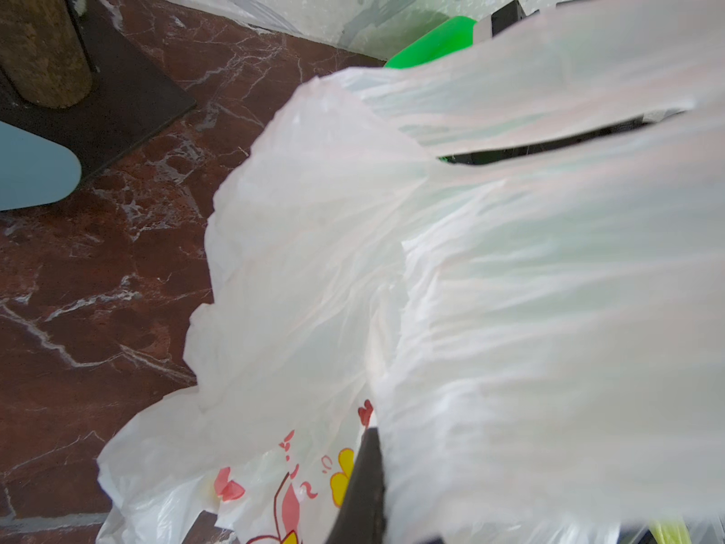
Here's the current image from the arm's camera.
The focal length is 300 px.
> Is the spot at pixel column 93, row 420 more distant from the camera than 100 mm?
Yes.
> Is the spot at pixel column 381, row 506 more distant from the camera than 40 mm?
Yes.
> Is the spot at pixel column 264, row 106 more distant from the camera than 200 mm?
Yes.
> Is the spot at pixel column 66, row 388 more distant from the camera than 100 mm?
Yes.
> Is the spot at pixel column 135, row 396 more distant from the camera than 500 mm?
No.
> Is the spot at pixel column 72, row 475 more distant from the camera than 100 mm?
Yes.
